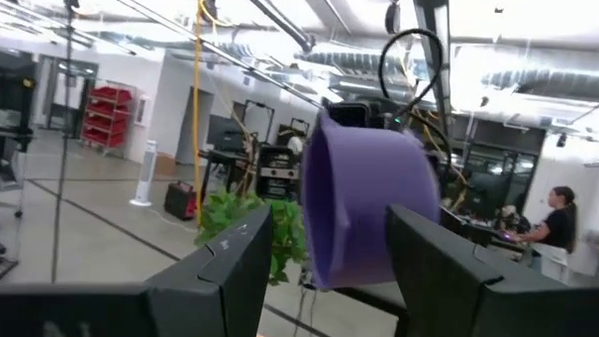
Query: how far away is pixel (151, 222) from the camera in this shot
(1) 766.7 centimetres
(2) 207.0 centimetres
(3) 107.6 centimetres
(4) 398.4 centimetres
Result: 4
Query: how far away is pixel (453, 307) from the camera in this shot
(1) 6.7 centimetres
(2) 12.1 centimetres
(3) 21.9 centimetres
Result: 1
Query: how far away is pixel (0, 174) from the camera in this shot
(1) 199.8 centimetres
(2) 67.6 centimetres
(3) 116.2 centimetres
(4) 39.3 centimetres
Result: 1
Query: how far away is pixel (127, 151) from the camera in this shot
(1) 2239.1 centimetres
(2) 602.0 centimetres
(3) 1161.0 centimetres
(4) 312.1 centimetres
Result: 2
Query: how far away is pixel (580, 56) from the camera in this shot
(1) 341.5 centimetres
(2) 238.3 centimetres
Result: 1
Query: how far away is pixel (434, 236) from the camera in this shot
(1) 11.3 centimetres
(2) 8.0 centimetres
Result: 2
